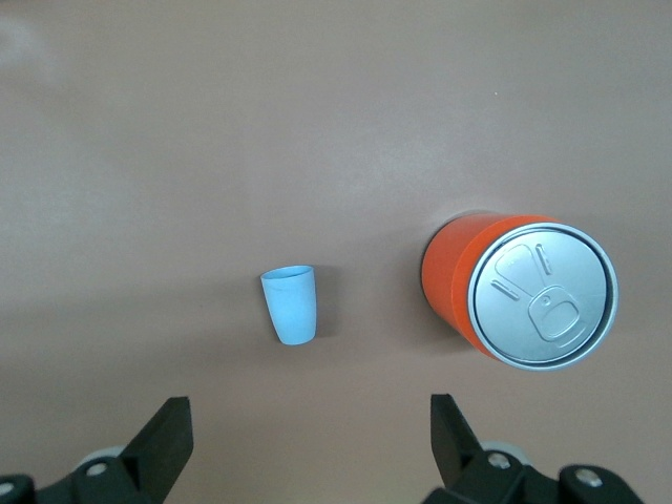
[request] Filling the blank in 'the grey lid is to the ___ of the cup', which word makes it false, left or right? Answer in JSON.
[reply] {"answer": "left"}
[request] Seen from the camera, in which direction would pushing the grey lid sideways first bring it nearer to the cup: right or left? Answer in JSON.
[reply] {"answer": "left"}
